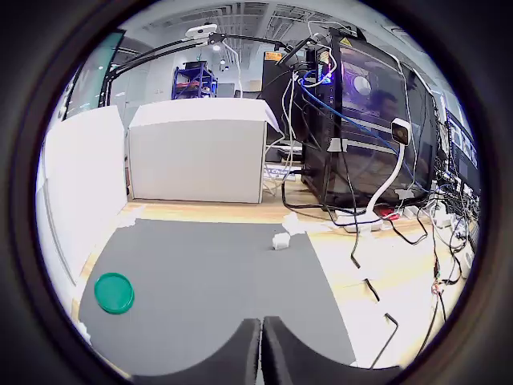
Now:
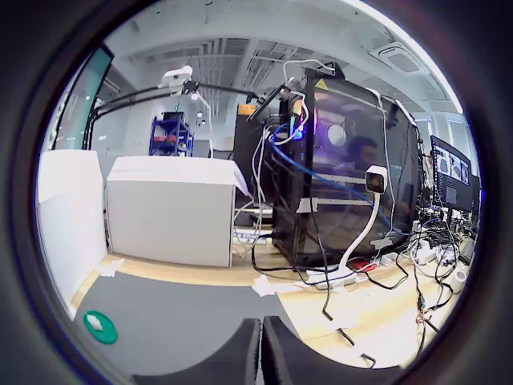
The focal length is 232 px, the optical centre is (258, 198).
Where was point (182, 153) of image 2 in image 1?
[206, 96]
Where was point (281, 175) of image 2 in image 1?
[310, 115]
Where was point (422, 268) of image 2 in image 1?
[439, 231]
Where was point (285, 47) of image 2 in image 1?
[303, 10]
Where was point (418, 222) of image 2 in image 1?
[436, 182]
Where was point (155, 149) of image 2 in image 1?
[178, 94]
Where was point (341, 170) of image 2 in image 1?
[367, 116]
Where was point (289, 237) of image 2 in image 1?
[319, 175]
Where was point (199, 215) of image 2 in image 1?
[230, 151]
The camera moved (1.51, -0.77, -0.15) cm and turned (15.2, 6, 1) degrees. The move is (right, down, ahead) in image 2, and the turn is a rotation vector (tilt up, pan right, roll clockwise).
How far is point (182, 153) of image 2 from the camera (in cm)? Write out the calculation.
Same point in image 1: (206, 96)
Lens distortion: too large to triangulate
Depth ~ 449.4 cm
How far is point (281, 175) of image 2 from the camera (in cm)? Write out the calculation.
Same point in image 1: (310, 115)
Lens distortion: too large to triangulate
Depth ~ 59.4 cm
